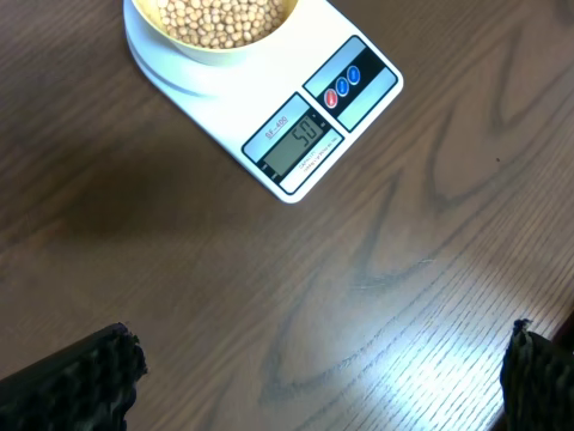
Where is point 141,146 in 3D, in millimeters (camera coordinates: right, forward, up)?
(-119, 334, 57)

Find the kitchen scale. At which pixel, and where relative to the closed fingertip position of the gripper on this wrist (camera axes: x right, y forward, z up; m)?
(352, 43), offset (0.047, 0.230, 0.179)

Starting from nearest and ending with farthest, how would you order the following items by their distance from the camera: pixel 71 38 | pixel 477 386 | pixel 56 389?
1. pixel 56 389
2. pixel 477 386
3. pixel 71 38

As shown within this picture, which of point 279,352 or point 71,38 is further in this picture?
point 71,38

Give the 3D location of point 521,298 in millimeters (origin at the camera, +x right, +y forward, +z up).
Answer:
(207, 321, -73)

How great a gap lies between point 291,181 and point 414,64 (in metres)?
0.16

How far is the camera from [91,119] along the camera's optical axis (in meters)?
0.34

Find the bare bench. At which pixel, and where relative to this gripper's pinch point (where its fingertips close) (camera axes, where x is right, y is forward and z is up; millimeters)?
(120, 240), offset (-141, 229, 14)

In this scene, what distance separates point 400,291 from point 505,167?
0.15 meters

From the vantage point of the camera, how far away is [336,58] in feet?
1.06

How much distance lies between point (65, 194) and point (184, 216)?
3.76 inches

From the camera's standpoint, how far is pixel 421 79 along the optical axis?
0.34m

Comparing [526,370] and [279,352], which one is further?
[279,352]

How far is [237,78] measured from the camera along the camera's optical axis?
30.6 centimetres

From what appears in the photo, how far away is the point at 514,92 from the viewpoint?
345mm

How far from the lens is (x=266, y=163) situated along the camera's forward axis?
1.028ft

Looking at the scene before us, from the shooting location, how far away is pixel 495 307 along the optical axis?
0.32m

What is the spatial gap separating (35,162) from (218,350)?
0.689 ft

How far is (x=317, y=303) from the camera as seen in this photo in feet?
1.05
